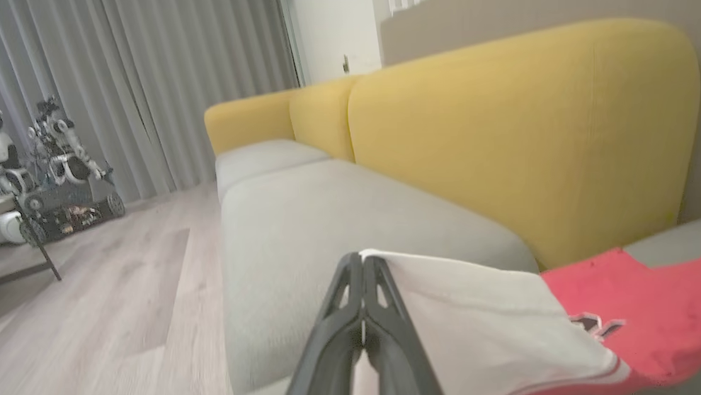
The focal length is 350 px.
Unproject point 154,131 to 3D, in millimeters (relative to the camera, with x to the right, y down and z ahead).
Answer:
(-1759, -588, 3198)

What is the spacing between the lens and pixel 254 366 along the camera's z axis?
0.475 m

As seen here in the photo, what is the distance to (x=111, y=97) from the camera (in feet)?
9.972

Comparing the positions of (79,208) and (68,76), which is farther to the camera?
(68,76)

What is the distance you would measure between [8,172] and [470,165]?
10.981 ft

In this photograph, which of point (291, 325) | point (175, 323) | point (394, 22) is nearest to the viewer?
point (291, 325)

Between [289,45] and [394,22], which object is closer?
[394,22]

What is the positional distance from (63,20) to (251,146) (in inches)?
76.44

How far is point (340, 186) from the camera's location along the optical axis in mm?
1019

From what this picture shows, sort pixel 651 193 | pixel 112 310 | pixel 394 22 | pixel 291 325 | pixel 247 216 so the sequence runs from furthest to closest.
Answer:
pixel 394 22
pixel 112 310
pixel 247 216
pixel 651 193
pixel 291 325

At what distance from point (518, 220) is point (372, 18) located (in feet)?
4.673

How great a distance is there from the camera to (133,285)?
1503 millimetres

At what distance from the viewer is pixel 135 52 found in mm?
3037

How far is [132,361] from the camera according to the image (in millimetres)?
996

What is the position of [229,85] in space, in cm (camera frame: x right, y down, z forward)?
(-111.9, -102.7, 332.8)

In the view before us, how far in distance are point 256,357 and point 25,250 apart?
2.810m

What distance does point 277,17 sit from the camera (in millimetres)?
3356

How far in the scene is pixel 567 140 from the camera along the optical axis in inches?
22.24

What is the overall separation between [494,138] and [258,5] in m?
3.236

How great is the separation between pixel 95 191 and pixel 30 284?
124.7 cm

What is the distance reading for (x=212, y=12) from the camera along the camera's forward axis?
3179mm

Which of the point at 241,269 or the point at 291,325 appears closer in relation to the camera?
the point at 291,325

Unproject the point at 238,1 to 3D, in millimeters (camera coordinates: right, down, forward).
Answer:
(-990, -1723, 3228)
